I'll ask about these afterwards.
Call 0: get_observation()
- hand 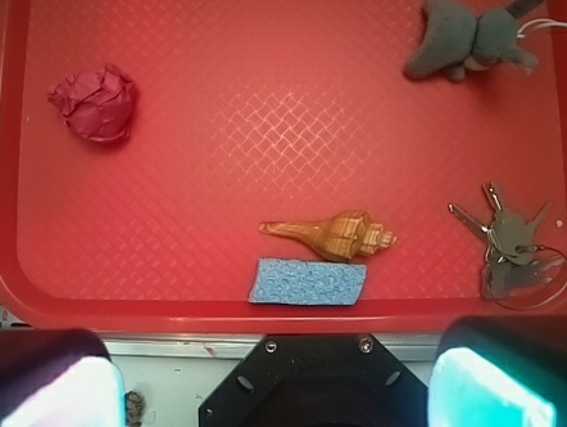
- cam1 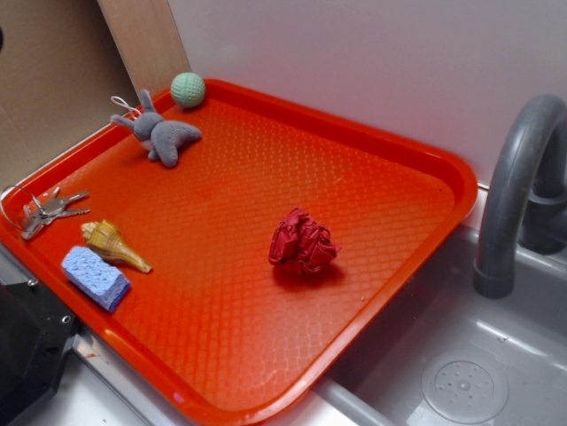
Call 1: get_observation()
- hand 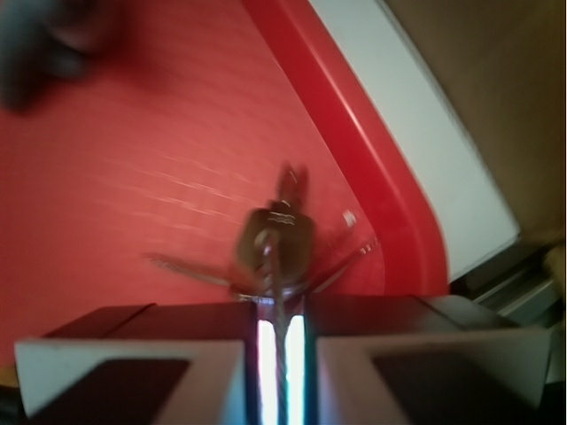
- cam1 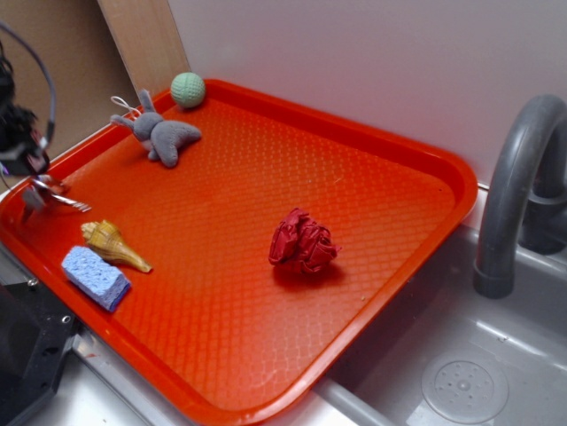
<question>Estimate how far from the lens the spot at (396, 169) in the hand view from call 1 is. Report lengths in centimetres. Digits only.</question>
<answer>10.6</answer>
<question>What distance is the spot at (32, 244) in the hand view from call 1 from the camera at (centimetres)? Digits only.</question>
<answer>11.3</answer>
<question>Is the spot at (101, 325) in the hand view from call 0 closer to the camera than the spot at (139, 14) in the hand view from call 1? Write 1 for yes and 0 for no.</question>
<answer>0</answer>
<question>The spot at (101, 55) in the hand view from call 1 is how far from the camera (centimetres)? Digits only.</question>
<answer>12.2</answer>
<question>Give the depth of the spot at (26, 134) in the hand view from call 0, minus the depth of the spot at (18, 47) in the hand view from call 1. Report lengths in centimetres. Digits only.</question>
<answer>18.6</answer>
